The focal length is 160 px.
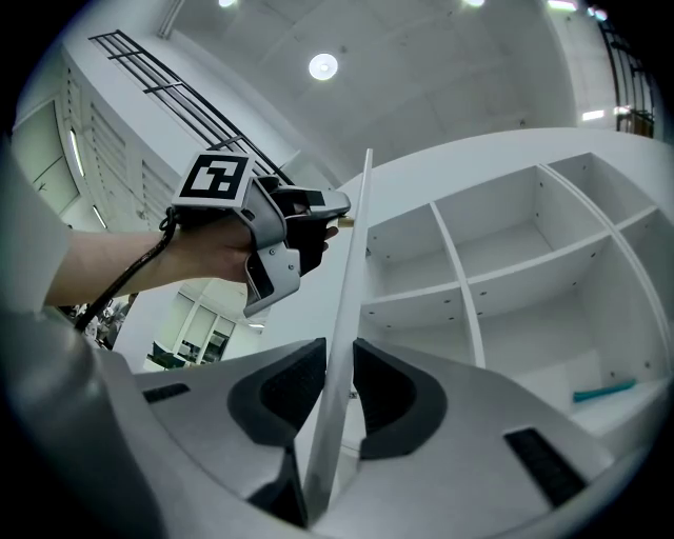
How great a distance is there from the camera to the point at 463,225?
19.13 inches

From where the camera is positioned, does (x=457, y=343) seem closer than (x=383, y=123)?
Yes

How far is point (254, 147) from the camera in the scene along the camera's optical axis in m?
1.881

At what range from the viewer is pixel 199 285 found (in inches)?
146.42

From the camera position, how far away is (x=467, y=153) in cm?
85.9

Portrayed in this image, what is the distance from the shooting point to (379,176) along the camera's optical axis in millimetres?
1573

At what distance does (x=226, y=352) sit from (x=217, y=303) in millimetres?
2141

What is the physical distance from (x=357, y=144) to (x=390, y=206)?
13.241 ft

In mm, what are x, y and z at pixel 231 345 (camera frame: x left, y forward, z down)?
(4275, 5132, 3227)

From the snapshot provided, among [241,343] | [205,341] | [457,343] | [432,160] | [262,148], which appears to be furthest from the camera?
[241,343]

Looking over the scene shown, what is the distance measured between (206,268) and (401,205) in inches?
43.50

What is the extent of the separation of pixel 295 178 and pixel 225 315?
5547 millimetres

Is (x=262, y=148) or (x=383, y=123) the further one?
(x=383, y=123)

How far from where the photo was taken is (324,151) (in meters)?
3.262

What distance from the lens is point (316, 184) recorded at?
4528 mm

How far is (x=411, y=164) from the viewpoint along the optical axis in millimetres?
1282

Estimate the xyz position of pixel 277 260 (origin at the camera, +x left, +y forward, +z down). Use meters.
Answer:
(0.055, 0.135, -0.003)

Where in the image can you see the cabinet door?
(352, 263)
